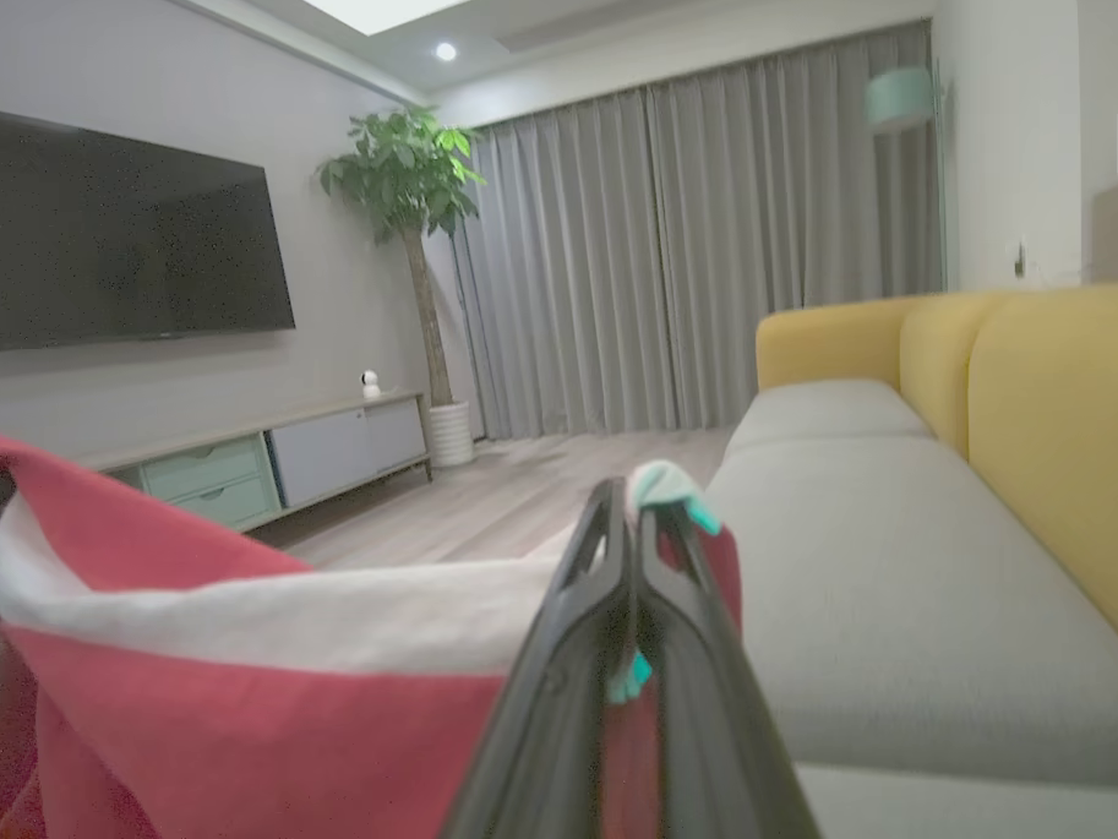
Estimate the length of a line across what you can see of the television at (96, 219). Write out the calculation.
Actual size ≈ 72.7 cm
Opposite edges: (90, 130), (105, 341)
Size in the image = √((105 - 90)² + (341 - 130)²) = 212 px
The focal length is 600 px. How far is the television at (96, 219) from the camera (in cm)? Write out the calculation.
Distance from the camera = focal length × actual size / size in the image = 600 × 72.7 / 212 = 205.8 cm
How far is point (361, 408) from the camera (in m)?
2.764
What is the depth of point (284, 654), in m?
0.127
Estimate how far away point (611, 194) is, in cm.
377.2
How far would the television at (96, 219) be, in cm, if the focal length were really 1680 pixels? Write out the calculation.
Distance from the camera = focal length × actual size / size in the image = 1680 × 72.7 / 212 = 576.1 cm
